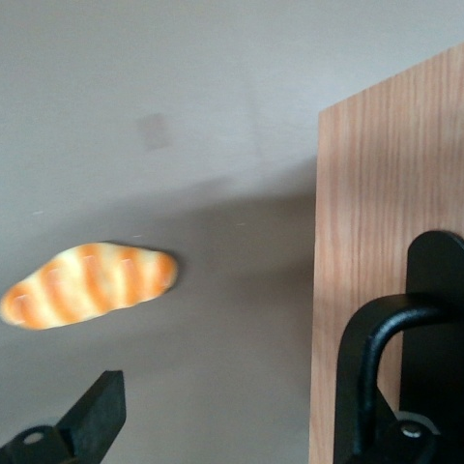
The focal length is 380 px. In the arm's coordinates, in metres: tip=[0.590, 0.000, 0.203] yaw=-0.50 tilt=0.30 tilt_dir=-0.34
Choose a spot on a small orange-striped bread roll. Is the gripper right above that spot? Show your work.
Small orange-striped bread roll: at (95, 279)
Going straight down, the gripper lands at: (185, 270)
Offset right in the picture: about -0.073 m
Offset up in the picture: about 0.005 m (measured parallel to the ground, though from here the point appears below the landing spot)
Picture right, in the arm's axes = (cos(yaw), sin(yaw)) = (cos(-0.50), sin(-0.50)) = (0.878, -0.479)
Picture up, in the arm's axes = (-sin(yaw), cos(yaw)) = (0.479, 0.878)
Move = offset right * picture right + offset up * picture up = -0.073 * (0.878, -0.479) + 0.005 * (0.479, 0.878) = (-0.062, 0.039) m
Target = tip + move = (0.590, 0.000) + (-0.062, 0.039) = (0.528, 0.039) m
Length of the move = sqrt((-0.062)^2 + 0.039^2) = 0.073 m
Lined up (within 0.02 m)? 0.073 >= 0.02, so no
